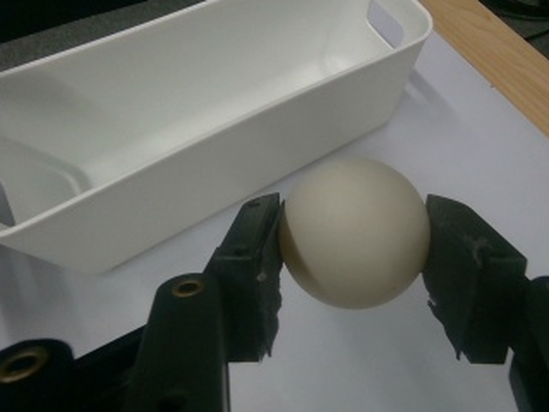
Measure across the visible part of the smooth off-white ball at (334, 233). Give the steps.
True size ≈ 3.5 cm
Endpoints: (280, 233), (428, 233)
Apparent size = 428 − 280 = 148 px
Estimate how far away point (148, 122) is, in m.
0.280
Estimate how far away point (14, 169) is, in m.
0.231
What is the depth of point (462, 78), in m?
0.338
